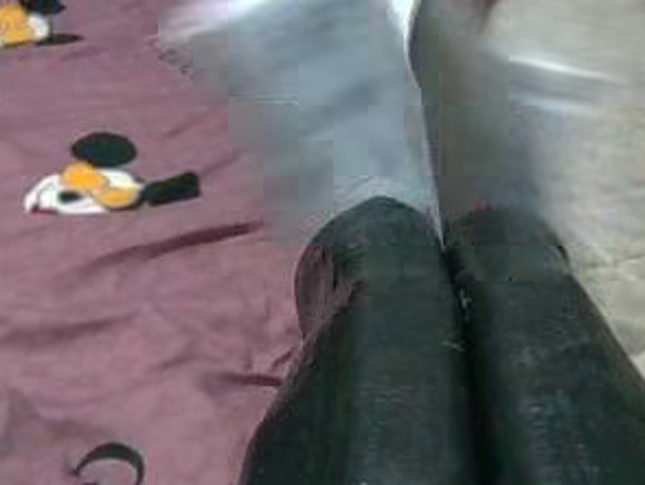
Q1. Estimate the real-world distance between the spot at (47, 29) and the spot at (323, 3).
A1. Approx. 89.9cm

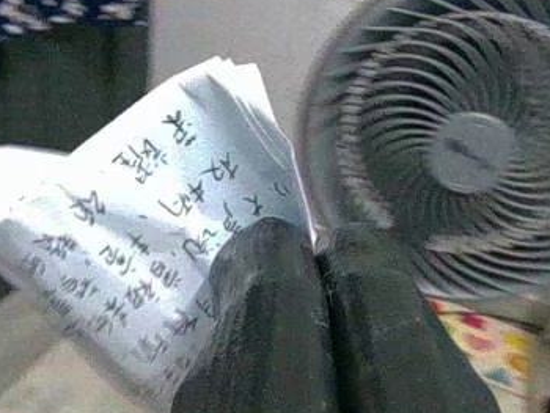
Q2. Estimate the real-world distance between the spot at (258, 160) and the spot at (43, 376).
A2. Approx. 106.7cm

